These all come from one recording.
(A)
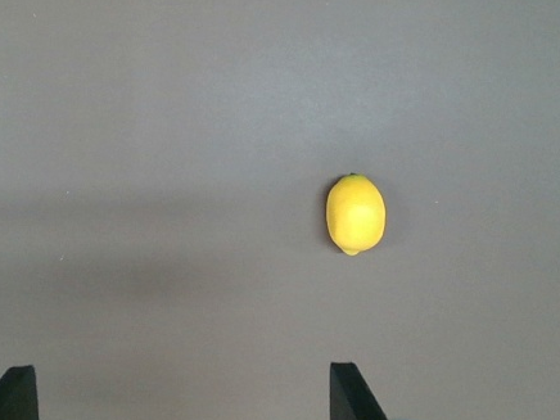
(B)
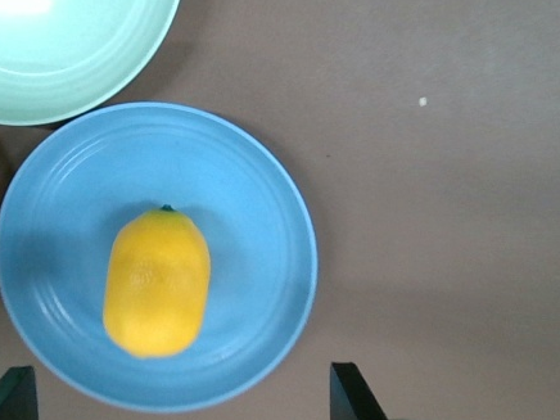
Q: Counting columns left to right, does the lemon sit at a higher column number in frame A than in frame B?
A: yes
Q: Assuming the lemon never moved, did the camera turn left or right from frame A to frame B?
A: right
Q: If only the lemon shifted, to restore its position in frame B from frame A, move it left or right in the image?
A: left
